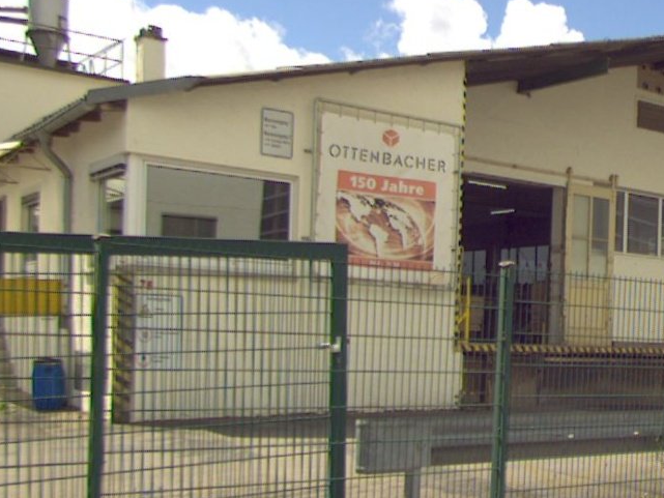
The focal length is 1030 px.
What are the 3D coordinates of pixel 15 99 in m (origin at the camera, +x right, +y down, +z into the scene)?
(-7.13, -3.25, 26.65)

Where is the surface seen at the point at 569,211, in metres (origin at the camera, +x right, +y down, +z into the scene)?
(4.37, -0.70, 18.76)

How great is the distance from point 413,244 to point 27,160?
625cm

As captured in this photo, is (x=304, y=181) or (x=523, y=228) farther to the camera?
(x=523, y=228)

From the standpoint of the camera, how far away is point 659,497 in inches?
292

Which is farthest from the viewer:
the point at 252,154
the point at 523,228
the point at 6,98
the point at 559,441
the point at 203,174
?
the point at 523,228

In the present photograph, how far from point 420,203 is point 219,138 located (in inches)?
113

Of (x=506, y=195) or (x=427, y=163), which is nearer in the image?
(x=427, y=163)

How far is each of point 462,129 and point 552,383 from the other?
4093 millimetres

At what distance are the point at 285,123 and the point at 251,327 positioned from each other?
2596 millimetres

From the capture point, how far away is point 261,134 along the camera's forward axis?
44.4 feet

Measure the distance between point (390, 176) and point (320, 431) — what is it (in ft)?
13.3

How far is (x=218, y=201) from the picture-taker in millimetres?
19739

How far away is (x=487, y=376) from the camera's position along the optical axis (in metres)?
15.6

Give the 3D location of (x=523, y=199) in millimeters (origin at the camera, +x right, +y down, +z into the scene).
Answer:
(5249, -1364, 28108)

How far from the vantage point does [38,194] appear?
16.5 metres

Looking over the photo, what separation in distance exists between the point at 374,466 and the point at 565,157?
1350 centimetres

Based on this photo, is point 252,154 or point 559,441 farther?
point 252,154

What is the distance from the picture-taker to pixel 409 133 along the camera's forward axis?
14661 millimetres

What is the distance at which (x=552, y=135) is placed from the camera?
18.7 metres

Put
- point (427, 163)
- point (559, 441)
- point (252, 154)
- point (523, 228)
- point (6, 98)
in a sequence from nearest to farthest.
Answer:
point (559, 441), point (252, 154), point (427, 163), point (6, 98), point (523, 228)

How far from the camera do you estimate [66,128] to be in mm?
14612

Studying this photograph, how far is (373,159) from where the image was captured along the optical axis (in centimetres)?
1446
